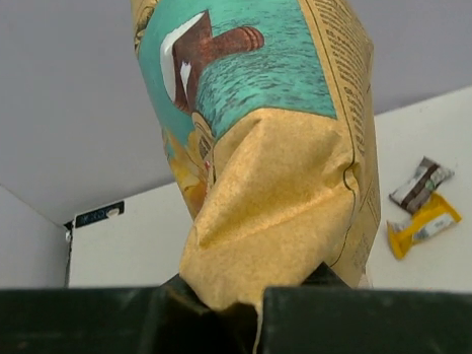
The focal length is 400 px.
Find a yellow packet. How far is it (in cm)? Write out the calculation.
Pixel: (438, 214)
Endpoints: (390, 242), (450, 204)
Span in the image = sqrt((450 - 390)^2 + (242 - 204)^2) = 71 px
Physical span: about 12.2 cm
Distance = focal length * physical span / span in the image = 400 * 12.2 / 71 = 68.7 cm
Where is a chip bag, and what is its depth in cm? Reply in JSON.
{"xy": [253, 47], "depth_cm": 11.3}
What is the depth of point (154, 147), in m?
0.779
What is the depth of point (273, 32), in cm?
11.5
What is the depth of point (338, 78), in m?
0.111
